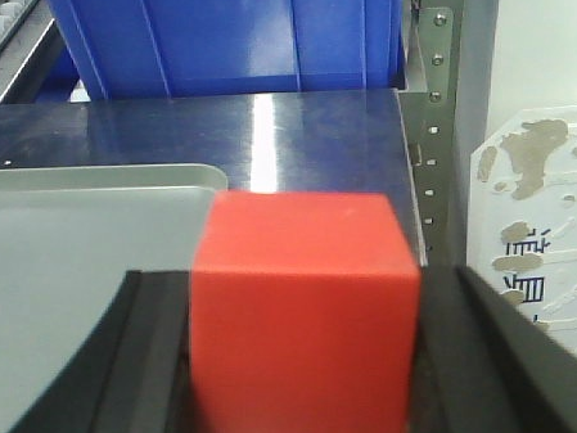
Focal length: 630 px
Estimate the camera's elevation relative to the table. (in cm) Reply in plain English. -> The lens's height over the table is 30.0 cm.
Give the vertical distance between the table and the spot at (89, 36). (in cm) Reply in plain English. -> Measured up from the table, the spot at (89, 36) is at 6.6 cm.
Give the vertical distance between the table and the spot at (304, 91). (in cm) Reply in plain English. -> Relative to the table, the height of the spot at (304, 91) is 0.0 cm.
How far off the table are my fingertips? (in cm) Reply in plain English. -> To bring its tips level with the table, the hand must descend 20.9 cm.
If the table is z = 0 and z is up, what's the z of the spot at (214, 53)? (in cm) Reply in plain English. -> Relative to the table, the height of the spot at (214, 53) is 4.2 cm.
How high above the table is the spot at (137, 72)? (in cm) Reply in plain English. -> Measured up from the table, the spot at (137, 72) is at 2.4 cm.
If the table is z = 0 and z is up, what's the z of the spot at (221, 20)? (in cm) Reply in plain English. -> The spot at (221, 20) is 7.6 cm above the table.
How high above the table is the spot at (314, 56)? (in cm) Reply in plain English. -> Measured up from the table, the spot at (314, 56) is at 3.2 cm.
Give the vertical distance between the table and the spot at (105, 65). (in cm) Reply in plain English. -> Measured up from the table, the spot at (105, 65) is at 3.3 cm.
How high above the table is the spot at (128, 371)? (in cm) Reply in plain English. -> Measured up from the table, the spot at (128, 371) is at 23.2 cm.
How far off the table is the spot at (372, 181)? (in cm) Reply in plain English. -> The spot at (372, 181) is 0.0 cm above the table.
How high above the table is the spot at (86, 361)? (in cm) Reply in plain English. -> The spot at (86, 361) is 23.4 cm above the table.
